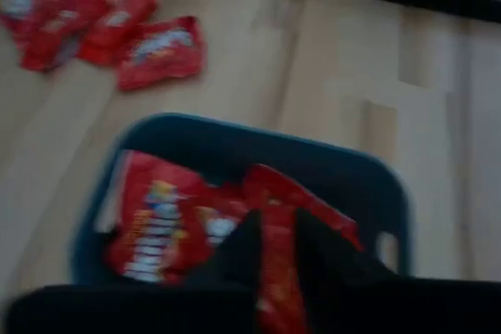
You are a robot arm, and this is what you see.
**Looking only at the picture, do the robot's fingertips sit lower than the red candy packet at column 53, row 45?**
Yes

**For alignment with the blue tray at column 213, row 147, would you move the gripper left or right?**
Left

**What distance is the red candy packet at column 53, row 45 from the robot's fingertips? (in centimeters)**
24.5 cm

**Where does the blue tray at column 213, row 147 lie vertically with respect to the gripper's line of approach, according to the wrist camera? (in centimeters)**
Up: 0.5 cm

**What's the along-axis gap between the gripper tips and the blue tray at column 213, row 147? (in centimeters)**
7.7 cm

